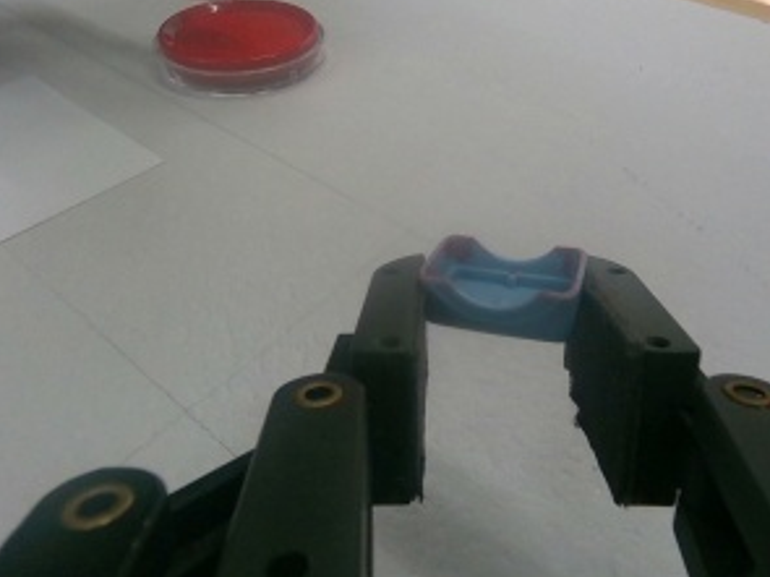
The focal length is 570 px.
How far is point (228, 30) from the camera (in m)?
0.277
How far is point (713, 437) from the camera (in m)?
0.063
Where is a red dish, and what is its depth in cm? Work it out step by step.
Location: (241, 40)
Endpoints: (160, 46), (319, 46)
Size in pixels = 319 - 160 = 159 px
Physical size: about 7.2 cm
Depth = focal length * physical size / size in pixels = 570 * 7.2 / 159 = 25.8 cm
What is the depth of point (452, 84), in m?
0.275
